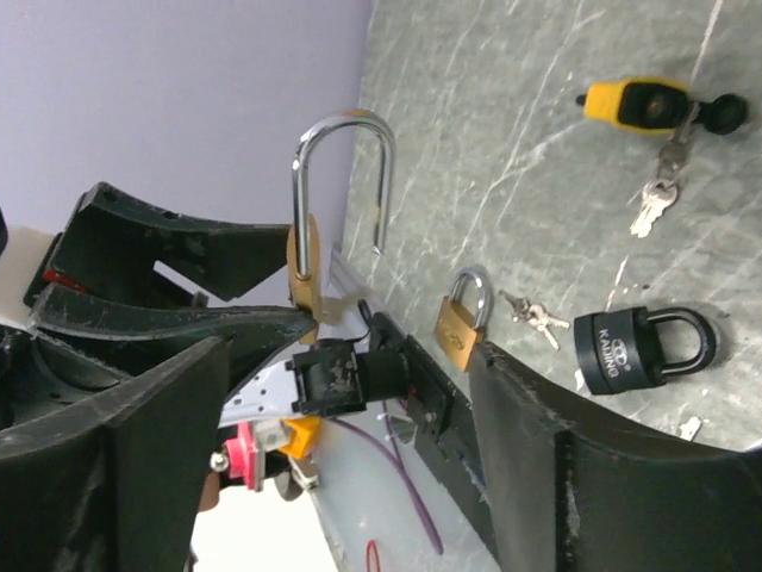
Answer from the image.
Query: Which way should the thin metal key at (541, 321) slide to get closer to the centre of the photo, right or left?
Result: left
Query: Taking error as where the robot ended minus where it should be, in image x increasing rightward: if it should be at the black KAIJING padlock at (618, 344) but ended at the yellow padlock at (460, 328), is the error negative or positive?
Result: negative
Query: Camera's view: is rightward or leftward the way to push the yellow padlock at (460, 328) so it ends up touching the black KAIJING padlock at (618, 344)?
Result: rightward
Query: At a constant speed, which of the black KAIJING padlock at (618, 344) or the yellow padlock at (460, 328) would the camera reach sooner if heading straight for it?
Result: the black KAIJING padlock
